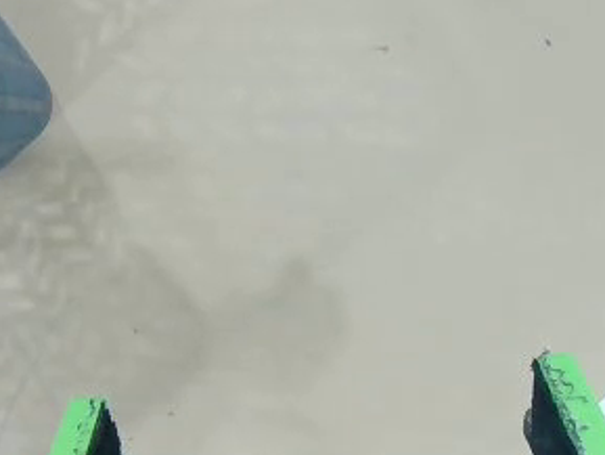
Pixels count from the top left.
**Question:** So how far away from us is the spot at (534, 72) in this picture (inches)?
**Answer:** 13.2 inches

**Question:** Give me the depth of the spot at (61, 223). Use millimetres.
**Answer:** 324 millimetres

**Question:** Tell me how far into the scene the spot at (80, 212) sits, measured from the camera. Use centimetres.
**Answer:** 32.4 centimetres

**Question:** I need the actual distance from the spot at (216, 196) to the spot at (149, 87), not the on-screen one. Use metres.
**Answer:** 0.056 metres

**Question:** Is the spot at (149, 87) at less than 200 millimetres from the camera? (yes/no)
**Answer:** No

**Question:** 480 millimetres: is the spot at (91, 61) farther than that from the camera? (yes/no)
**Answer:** No

